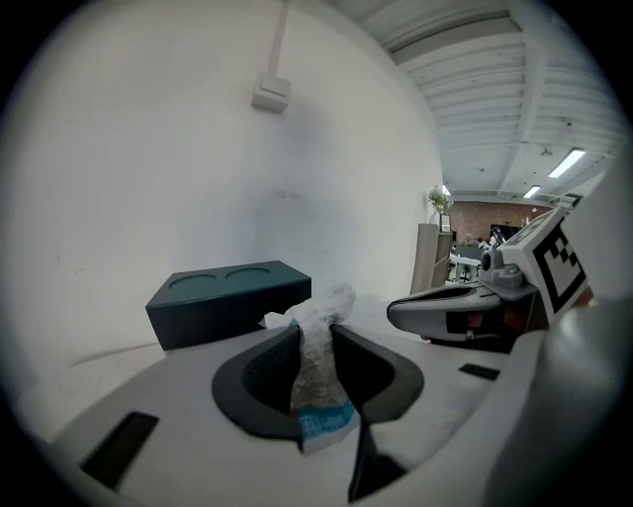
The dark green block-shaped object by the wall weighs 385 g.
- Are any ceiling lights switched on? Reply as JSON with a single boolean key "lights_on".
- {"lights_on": true}
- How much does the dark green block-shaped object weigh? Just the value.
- 385 g
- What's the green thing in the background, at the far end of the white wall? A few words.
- a leafy plant
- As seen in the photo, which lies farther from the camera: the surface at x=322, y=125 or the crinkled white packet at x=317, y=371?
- the surface at x=322, y=125
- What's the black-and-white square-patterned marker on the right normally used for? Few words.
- visual tracking / pose estimation
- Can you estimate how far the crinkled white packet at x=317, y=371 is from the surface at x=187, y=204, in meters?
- 0.337 m
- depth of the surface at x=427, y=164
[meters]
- 0.967 m
